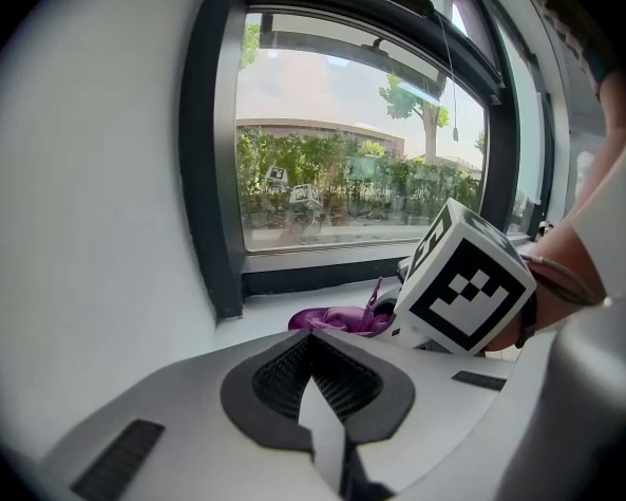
Q: Which is further into the scene, pixel <318, 277> or pixel <202, 376>?
A) pixel <318, 277> B) pixel <202, 376>
A: A
Q: Pixel <219, 282> or pixel <201, 334>: which one is farther away from the camera?
A) pixel <201, 334> B) pixel <219, 282>
A: B
Q: Work out whether pixel <188, 351> or pixel <211, 270> is the more distant one.
A) pixel <188, 351> B) pixel <211, 270>
A: B
Q: is pixel <248, 360> further away than 4.8 centimeters from cam
A) Yes B) No
A: A
